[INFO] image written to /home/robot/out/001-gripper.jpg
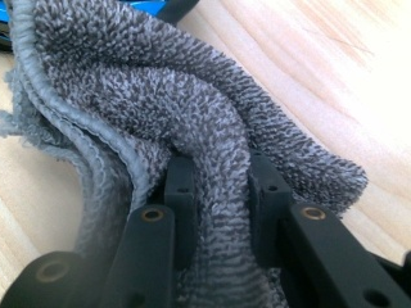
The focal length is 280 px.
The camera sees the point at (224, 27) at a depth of fourteen centimetres.
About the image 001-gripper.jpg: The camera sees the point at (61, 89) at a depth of seven centimetres.
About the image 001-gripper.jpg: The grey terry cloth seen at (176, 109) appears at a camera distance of eight centimetres.
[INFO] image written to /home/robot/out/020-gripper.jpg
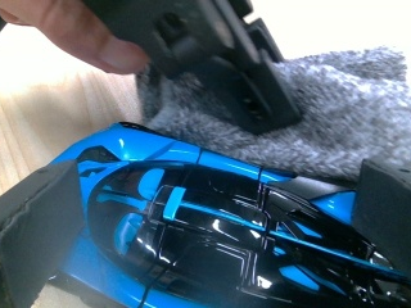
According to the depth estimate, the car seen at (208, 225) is nine centimetres from the camera.
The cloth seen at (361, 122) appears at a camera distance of eleven centimetres.
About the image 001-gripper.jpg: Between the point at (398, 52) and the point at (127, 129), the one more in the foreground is the point at (127, 129).
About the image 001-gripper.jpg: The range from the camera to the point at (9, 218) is eleven centimetres.
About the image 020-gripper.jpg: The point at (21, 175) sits thirteen centimetres from the camera.
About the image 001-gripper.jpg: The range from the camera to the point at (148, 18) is eight centimetres.
